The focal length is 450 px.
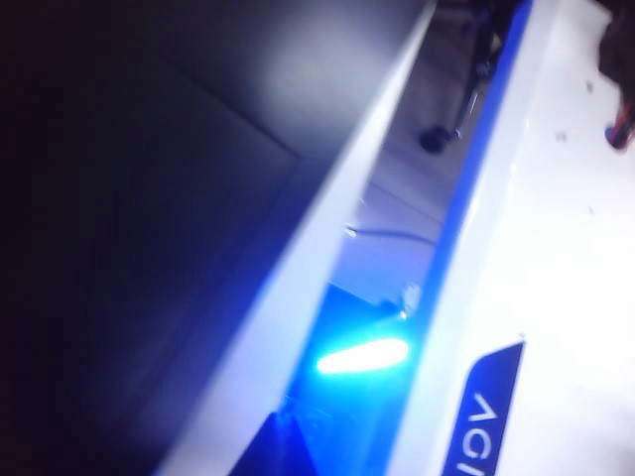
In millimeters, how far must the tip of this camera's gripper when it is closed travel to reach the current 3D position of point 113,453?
45

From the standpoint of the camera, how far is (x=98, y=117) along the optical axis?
0.399 ft

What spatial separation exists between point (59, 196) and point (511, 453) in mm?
215

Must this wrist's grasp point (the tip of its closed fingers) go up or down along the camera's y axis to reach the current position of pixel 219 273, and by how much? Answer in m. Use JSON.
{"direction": "up", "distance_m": 0.028}

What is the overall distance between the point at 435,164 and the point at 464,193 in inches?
39.37

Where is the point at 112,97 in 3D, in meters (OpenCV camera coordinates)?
(-0.058, -0.039, 0.124)

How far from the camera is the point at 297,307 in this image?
17.9 centimetres

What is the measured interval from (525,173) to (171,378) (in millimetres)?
226

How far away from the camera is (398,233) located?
1.13 metres

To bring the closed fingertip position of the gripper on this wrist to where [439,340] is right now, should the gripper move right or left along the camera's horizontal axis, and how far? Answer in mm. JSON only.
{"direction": "right", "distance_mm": 64}

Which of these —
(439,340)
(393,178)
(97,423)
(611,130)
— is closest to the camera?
(97,423)

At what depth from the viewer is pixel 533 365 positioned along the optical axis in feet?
0.75

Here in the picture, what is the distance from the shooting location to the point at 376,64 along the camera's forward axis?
16.3 cm

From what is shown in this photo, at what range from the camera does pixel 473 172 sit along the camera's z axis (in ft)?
0.86

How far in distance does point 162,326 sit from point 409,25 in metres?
0.14

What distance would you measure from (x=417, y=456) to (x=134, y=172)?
0.17 metres

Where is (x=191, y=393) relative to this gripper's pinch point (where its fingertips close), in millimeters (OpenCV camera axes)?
(-25, 2, 22)

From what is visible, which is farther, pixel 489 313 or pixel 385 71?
pixel 489 313

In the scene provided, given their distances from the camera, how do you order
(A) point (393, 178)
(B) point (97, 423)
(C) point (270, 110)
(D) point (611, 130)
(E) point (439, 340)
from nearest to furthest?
(B) point (97, 423) → (C) point (270, 110) → (E) point (439, 340) → (D) point (611, 130) → (A) point (393, 178)

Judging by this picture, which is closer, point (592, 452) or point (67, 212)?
point (67, 212)

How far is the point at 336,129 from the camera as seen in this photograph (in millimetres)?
150

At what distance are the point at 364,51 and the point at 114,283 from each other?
0.11m

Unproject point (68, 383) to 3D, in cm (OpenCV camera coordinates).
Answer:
(-6.0, 3.4, 10.6)

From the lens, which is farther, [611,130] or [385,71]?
[611,130]

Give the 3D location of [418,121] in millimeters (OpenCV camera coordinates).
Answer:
(254, -324, 1241)

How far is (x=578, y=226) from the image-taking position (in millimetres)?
265

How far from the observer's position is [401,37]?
0.17m
